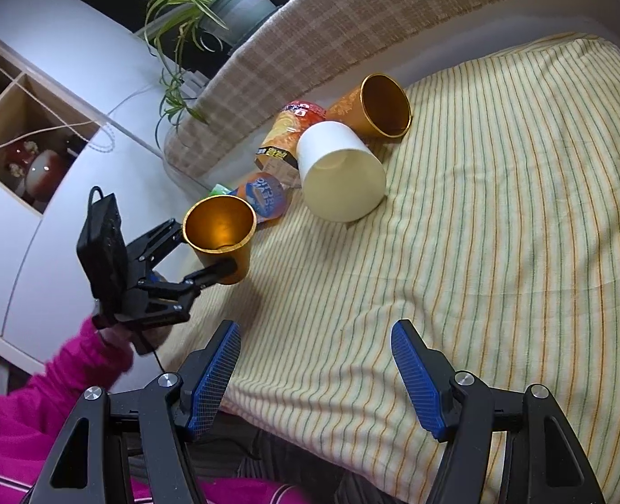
Between the white cup at x=342, y=178 and the chip can at x=288, y=132, the more distant from the lens is the chip can.
As far as I can tell, the blue-orange snack packet at x=265, y=198 is 36.0 centimetres from the camera.
The offset in depth of the surface at x=333, y=338 relative to the surface at x=443, y=256 is 3.4 centimetres.
The estimated depth of the surface at x=507, y=50 from the camera is 19.4 centimetres.
Of the surface at x=449, y=210 and the surface at x=158, y=127, the camera is closer to the surface at x=449, y=210.
